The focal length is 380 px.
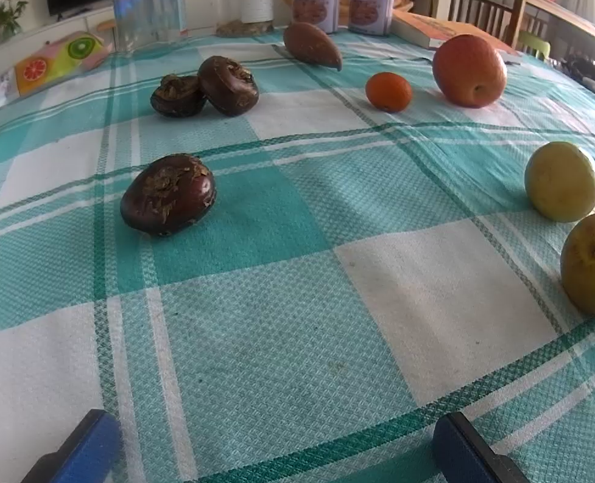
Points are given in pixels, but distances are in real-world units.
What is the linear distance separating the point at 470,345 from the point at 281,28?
0.511 meters

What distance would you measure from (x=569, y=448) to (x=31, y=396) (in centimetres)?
19.8

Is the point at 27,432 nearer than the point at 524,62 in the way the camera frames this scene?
Yes

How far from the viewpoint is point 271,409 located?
109mm

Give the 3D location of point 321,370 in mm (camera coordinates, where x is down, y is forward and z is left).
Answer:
(42, 119, -8)

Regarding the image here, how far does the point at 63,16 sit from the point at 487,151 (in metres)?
2.887

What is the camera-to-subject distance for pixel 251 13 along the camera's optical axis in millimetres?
427

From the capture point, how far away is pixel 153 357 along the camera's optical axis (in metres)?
0.118

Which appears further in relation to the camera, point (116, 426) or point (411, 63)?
point (411, 63)

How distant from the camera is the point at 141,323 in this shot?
0.128 meters

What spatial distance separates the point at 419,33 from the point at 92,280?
1.717 feet

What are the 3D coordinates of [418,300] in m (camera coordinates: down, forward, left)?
(0.022, 0.141, -0.048)

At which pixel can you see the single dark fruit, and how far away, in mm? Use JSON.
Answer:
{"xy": [168, 194], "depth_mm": 152}

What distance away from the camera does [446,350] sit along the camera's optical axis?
4.92 inches

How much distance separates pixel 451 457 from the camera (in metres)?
0.087

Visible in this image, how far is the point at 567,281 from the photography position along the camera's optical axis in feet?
0.474

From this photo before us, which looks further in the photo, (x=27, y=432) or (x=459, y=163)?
(x=459, y=163)

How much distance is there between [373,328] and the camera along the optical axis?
0.132 m
